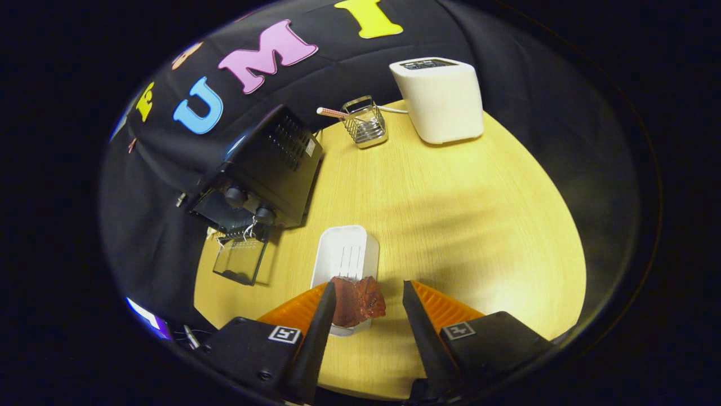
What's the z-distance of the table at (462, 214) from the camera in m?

about 0.224 metres

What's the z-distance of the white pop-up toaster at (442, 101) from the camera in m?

about 0.212 metres

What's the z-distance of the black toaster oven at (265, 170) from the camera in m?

about 0.269 metres

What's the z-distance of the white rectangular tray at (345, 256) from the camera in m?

about 0.249 metres

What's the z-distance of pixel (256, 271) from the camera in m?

about 0.282 metres

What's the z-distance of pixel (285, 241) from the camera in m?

about 0.346 metres

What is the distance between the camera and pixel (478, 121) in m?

about 0.244 metres

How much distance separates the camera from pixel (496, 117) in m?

about 0.539 metres

